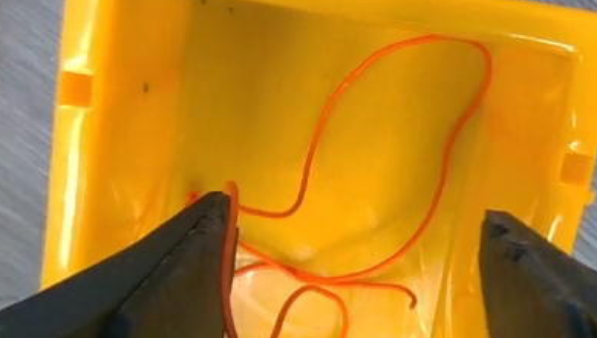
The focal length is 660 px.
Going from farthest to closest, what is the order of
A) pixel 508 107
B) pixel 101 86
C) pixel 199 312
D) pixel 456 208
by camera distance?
pixel 456 208, pixel 508 107, pixel 101 86, pixel 199 312

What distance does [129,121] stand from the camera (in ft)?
0.547

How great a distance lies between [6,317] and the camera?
0.089 metres

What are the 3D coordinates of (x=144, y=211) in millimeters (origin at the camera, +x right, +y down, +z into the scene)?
(-44, 12, 198)

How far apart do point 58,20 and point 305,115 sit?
3.32 inches

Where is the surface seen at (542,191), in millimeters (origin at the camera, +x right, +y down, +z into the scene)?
(56, 5, 147)

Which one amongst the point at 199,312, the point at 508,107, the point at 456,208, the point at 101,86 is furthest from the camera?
the point at 456,208

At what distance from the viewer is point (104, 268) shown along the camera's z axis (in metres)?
0.107

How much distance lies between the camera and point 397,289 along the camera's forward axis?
0.233 metres

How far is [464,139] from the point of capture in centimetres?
21.7

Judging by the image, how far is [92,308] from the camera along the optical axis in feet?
0.294

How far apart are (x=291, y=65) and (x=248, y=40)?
0.016 m

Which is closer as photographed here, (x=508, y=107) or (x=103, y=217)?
(x=103, y=217)

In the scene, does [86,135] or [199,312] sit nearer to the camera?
[199,312]

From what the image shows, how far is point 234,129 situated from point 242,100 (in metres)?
0.010

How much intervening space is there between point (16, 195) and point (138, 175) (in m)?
0.070

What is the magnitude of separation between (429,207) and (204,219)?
112 millimetres

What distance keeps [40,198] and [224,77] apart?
0.075 metres

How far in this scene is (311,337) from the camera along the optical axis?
9.40 inches

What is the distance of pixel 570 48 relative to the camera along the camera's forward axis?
0.138 metres

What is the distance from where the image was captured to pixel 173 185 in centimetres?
22.8

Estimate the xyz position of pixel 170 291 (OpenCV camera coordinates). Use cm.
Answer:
(-1.9, 1.9, 10.6)

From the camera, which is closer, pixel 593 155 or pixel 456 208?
pixel 593 155
